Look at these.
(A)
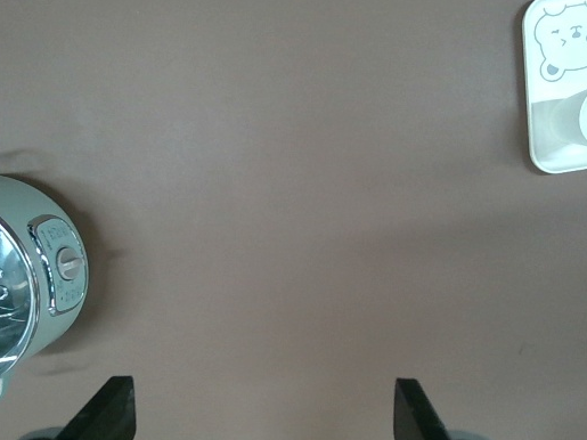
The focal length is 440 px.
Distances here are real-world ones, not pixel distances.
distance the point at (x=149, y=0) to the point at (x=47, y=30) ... 140 mm
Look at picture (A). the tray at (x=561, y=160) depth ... 581 mm
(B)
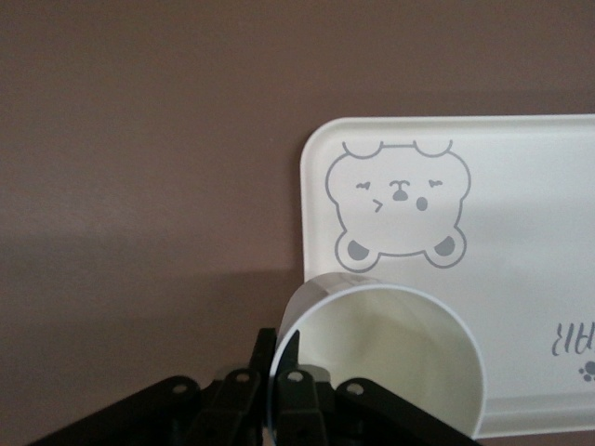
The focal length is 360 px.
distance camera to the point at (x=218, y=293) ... 245 mm
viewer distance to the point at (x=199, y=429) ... 89 mm
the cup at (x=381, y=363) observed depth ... 207 mm
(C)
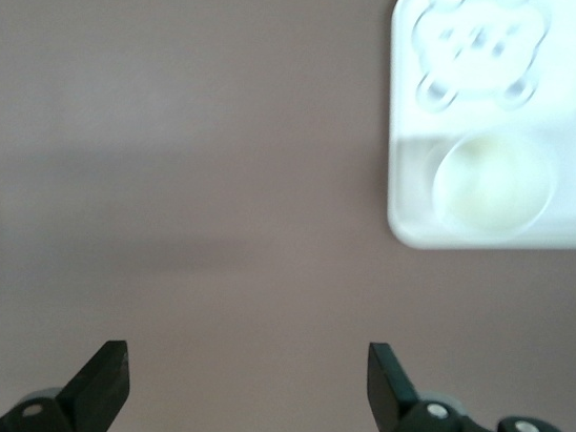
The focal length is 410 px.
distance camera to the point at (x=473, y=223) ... 364 mm
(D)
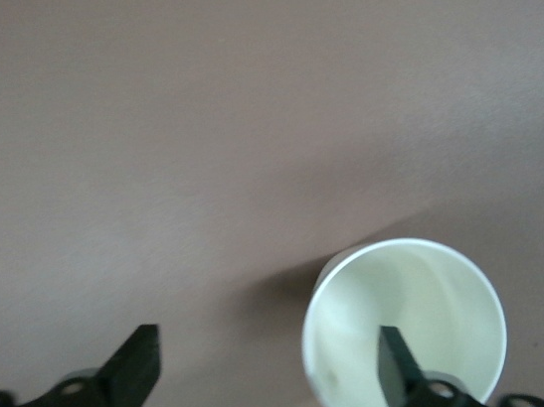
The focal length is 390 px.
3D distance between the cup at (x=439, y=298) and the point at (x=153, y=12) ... 228 mm
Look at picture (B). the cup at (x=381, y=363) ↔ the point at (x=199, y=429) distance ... 141 mm
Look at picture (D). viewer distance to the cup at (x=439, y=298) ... 185 mm
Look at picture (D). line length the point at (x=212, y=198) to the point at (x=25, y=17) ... 157 mm
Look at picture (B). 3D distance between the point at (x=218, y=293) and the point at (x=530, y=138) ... 246 mm
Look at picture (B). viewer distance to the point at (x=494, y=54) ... 256 mm
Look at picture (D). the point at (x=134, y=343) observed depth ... 138 mm
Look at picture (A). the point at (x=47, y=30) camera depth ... 573 mm
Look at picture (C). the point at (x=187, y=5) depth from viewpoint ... 346 mm
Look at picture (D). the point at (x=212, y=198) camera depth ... 230 mm
